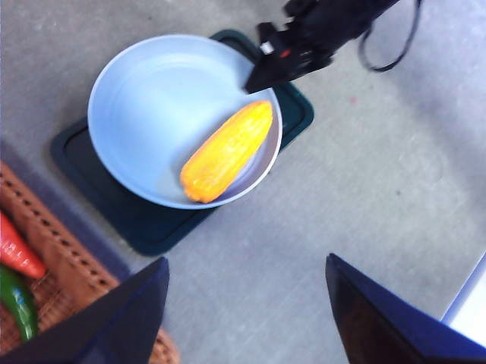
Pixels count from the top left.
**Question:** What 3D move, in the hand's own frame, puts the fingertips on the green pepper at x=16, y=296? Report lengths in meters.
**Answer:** Shift 0.192 m left, 0.116 m down and 0.128 m forward.

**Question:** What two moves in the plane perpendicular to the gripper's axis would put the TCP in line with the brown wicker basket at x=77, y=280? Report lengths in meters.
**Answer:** You'd move 0.144 m left and 0.107 m down.

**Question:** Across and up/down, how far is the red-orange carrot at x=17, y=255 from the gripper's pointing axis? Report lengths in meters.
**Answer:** Go 0.195 m left and 0.089 m down.

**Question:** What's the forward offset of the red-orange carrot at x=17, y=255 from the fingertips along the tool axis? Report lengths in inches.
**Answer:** About 5.8 in, forward only.

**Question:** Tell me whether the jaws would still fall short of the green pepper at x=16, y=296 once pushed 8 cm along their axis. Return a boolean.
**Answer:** True

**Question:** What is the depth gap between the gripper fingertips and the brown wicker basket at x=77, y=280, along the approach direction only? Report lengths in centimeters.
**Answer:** I'd say 13.7 cm.

